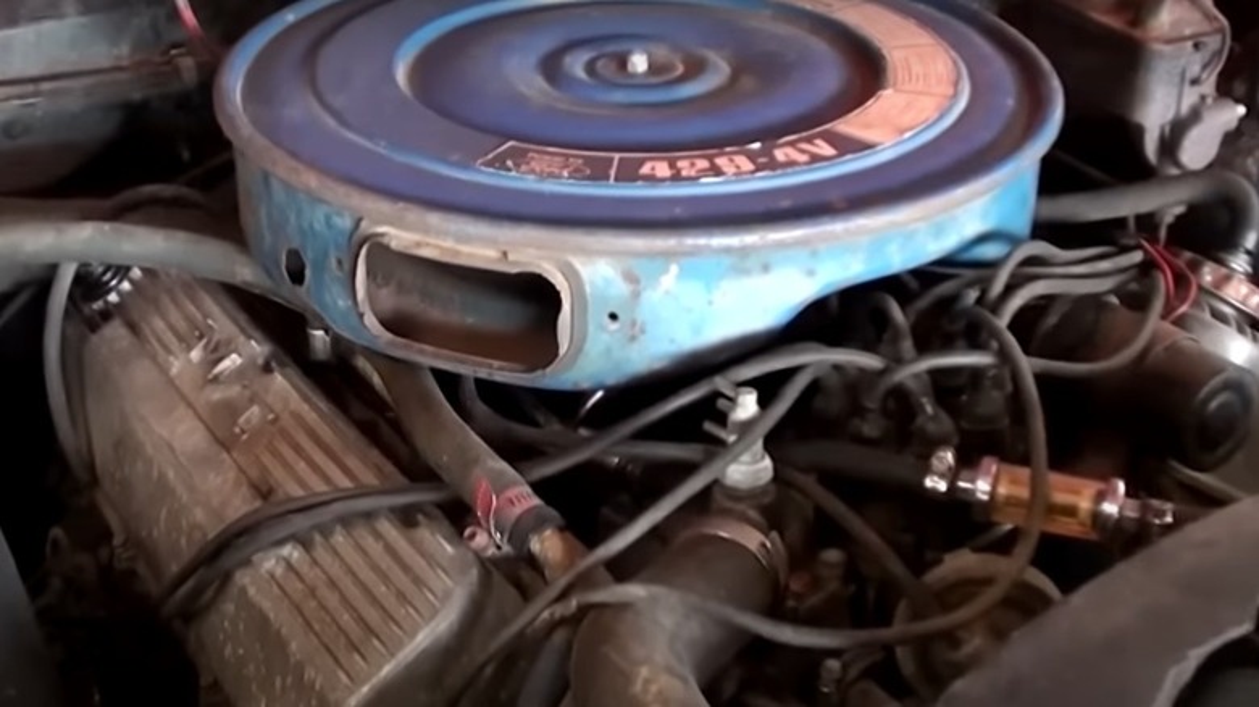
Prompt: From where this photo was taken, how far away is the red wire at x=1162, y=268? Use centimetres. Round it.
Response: From the viewpoint of this photo, the red wire at x=1162, y=268 is 139 cm away.

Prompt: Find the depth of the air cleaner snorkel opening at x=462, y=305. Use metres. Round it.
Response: Relative to the camera, the air cleaner snorkel opening at x=462, y=305 sits at a depth of 1.31 m.

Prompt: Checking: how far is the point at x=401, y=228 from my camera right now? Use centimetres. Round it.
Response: From where the picture was taken, the point at x=401, y=228 is about 126 cm away.

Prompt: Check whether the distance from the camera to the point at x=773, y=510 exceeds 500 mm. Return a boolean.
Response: True

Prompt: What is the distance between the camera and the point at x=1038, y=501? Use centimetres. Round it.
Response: The range from the camera to the point at x=1038, y=501 is 121 cm.

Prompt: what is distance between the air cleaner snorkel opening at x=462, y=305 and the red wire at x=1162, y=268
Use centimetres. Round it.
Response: In the real scene, the air cleaner snorkel opening at x=462, y=305 and the red wire at x=1162, y=268 are separated by 38 cm, point to point.

